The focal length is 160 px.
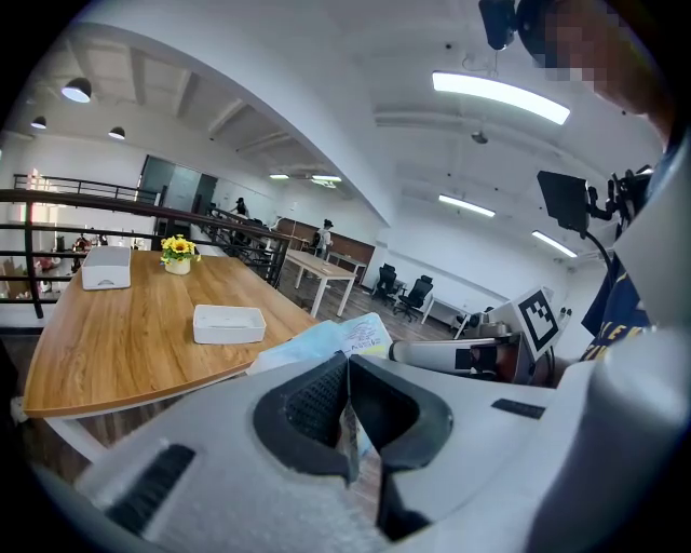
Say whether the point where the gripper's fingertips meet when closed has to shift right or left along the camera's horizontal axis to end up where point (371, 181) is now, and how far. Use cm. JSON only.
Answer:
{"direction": "right", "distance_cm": 52.4}

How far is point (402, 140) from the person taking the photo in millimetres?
2507

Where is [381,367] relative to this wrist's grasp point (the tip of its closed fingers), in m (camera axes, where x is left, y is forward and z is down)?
(-0.013, -0.025, -0.001)

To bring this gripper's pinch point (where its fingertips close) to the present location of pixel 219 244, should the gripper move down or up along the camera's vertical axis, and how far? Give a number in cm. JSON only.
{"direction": "up", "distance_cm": 34.6}

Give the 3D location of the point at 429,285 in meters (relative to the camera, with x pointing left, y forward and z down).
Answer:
(-2.063, 3.740, 0.249)

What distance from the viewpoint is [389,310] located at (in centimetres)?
392.4

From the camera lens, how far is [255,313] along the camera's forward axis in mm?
550

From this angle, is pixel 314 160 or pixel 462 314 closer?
pixel 462 314

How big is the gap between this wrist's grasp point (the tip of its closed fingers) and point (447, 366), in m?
0.09

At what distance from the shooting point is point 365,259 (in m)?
5.14

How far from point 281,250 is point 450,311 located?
173.95 inches

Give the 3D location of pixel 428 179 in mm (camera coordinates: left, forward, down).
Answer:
(-2035, 3416, -2352)

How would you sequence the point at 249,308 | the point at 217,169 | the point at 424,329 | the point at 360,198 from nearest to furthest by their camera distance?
1. the point at 249,308
2. the point at 360,198
3. the point at 424,329
4. the point at 217,169

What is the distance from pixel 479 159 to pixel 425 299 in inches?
135.60

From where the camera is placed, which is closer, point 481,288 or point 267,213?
point 481,288

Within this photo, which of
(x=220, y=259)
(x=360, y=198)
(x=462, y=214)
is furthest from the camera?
(x=462, y=214)

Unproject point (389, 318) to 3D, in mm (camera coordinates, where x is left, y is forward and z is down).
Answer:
(-968, 3447, 934)

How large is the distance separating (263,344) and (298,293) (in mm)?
2560

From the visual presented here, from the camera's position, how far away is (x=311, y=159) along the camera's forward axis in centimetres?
444.6

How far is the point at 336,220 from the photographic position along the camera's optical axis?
5442 mm

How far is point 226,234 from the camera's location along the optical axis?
3768 millimetres

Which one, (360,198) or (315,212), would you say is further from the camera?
(315,212)

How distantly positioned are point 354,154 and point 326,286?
9.400 ft

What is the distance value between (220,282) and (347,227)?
16.110 feet

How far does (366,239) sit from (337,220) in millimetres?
1259

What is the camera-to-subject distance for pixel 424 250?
4277 millimetres

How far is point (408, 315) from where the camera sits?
3886 millimetres
